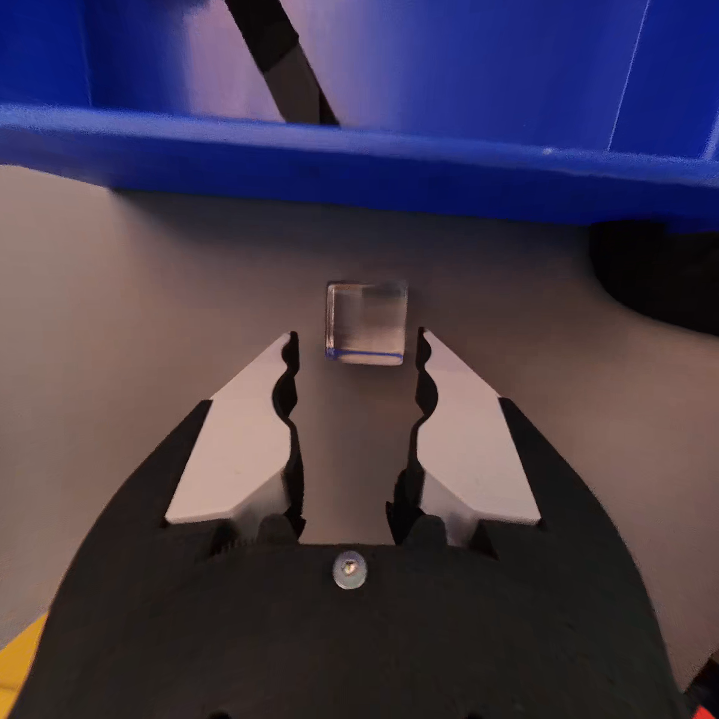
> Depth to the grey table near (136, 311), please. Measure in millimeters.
186 millimeters
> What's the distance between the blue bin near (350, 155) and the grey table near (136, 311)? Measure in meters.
0.180 meters
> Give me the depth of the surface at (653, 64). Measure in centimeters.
12.5 centimeters
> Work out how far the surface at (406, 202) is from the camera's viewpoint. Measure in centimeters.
12.8 centimeters
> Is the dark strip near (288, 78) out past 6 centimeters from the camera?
yep
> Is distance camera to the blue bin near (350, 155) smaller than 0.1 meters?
yep
